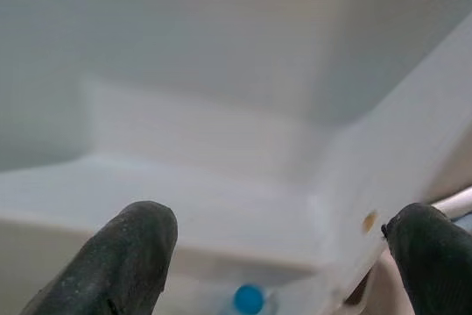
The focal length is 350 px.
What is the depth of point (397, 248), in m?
0.096
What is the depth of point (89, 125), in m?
0.229
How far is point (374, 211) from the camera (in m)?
0.189
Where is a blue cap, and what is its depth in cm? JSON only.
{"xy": [250, 297], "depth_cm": 32.2}
